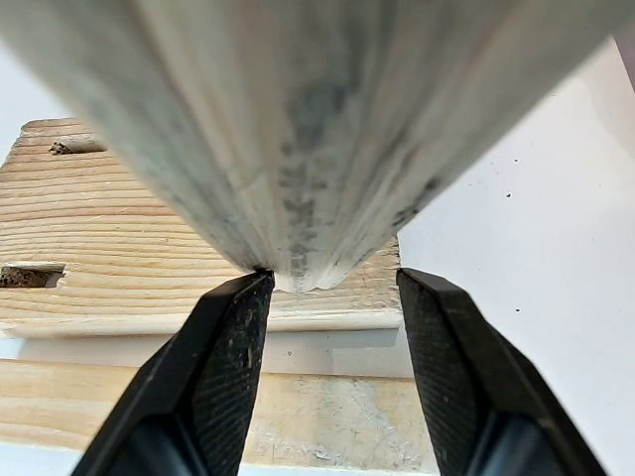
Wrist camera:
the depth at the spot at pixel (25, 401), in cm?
Around 13.7 cm
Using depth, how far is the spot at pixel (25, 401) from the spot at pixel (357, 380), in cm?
Around 15.5 cm
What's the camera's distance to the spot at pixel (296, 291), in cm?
Around 12.0 cm
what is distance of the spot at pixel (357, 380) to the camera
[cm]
Around 13.7 cm
